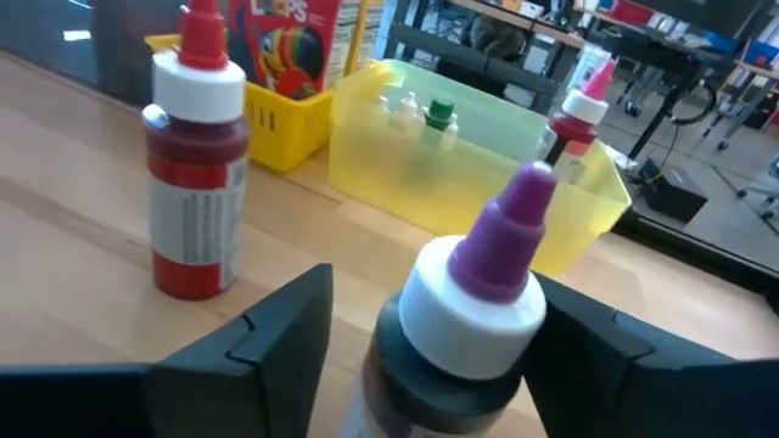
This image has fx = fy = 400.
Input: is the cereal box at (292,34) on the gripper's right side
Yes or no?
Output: no
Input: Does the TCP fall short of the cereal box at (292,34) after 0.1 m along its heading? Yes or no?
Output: yes
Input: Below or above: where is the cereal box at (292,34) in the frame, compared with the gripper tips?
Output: The cereal box at (292,34) appears above the gripper tips in the frame.
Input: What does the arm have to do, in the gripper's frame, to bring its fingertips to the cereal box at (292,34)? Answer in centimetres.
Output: Move 7.0 cm to the left, 7.6 cm up and 17.9 cm forward.
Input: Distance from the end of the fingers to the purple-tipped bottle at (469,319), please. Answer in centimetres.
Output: 4.0 cm from the fingertips.
